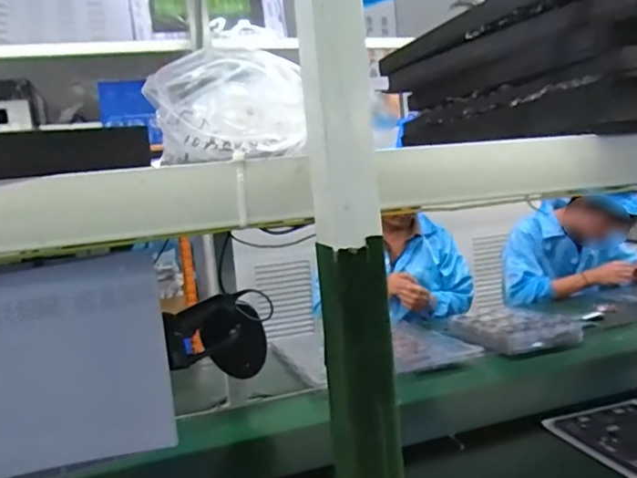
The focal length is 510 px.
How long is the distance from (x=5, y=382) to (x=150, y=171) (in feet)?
1.301

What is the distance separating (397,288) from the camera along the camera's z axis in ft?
5.464

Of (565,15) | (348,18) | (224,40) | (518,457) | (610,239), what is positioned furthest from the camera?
(610,239)

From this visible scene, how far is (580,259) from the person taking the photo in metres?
1.881

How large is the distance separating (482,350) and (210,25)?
0.953m

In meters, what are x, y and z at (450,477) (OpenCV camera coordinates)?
(0.188, 0.340, 0.740)

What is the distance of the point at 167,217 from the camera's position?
378 mm

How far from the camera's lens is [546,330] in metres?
1.272

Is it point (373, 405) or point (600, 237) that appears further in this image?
point (600, 237)

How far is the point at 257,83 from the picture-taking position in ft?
1.616

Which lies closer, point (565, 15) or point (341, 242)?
point (341, 242)

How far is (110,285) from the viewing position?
66.3 centimetres

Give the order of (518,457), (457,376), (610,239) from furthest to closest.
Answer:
(610,239)
(457,376)
(518,457)

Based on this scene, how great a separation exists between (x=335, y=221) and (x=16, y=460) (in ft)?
1.681

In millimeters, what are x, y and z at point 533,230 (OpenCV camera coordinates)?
(774, -31, 1885)

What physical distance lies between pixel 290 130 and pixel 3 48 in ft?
2.805

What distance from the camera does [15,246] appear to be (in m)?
0.344

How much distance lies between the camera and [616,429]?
85.0cm

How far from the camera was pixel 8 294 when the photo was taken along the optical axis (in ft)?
1.980

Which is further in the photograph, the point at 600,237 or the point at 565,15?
the point at 600,237

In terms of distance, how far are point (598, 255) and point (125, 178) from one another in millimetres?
1918

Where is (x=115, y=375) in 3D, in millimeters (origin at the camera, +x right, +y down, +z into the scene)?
(-265, 177, 654)

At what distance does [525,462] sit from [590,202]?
1153mm
